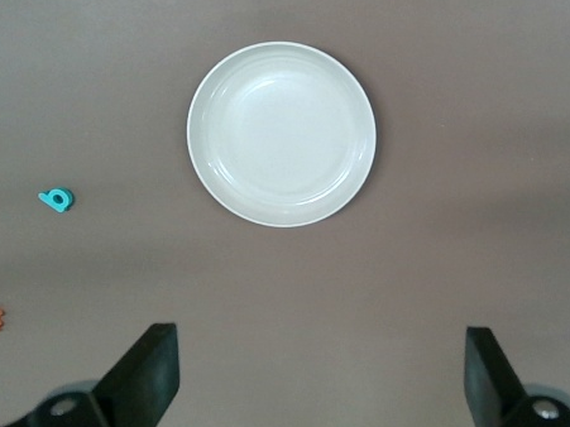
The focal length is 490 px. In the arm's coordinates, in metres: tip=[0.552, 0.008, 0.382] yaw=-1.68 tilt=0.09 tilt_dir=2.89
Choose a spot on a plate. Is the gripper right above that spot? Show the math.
Plate: pixel (281, 123)
Going straight down, the gripper lands at: (349, 143)
Error right in the image ≈ -0.074 m
Error up in the image ≈ 0.023 m
Image right, in the arm's axes = (cos(yaw), sin(yaw)) = (cos(-1.68), sin(-1.68)) = (-0.109, -0.994)
Image up, in the arm's axes = (-sin(yaw), cos(yaw)) = (0.994, -0.109)
Move = error right * image right + error up * image up = -0.074 * (-0.109, -0.994) + 0.023 * (0.994, -0.109) = (0.031, 0.071) m
Goal = tip + move = (0.552, 0.008) + (0.031, 0.071) = (0.583, 0.079) m
Distance to move = sqrt(0.031^2 + 0.071^2) = 0.077 m
Lined up (within 0.02 m)? 0.077 >= 0.02, so no
